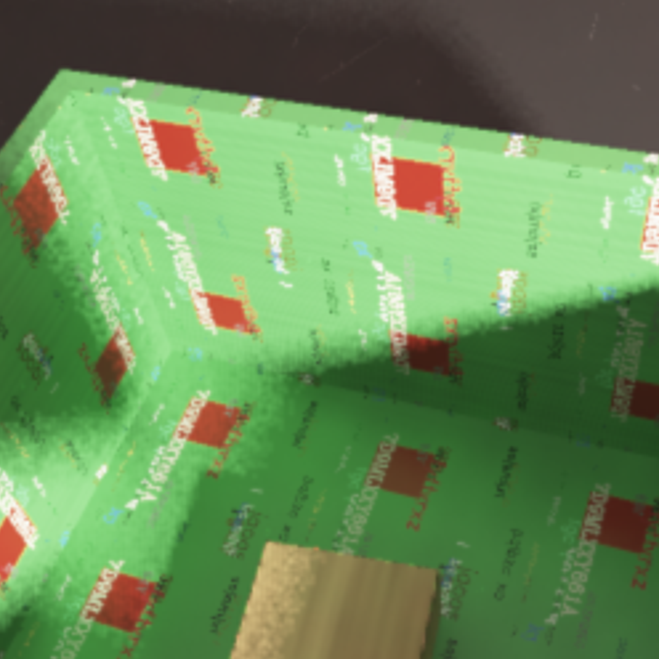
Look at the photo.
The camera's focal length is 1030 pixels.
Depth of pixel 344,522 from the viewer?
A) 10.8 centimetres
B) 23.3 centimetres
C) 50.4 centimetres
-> B)
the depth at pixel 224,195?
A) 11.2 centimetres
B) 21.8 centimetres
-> B)
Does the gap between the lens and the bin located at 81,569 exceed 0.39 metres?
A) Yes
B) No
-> B)
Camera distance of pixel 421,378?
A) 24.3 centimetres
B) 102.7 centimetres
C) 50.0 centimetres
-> A)
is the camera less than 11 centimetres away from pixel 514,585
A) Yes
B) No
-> B)
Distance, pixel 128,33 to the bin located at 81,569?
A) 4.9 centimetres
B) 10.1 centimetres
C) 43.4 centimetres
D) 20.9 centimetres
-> D)
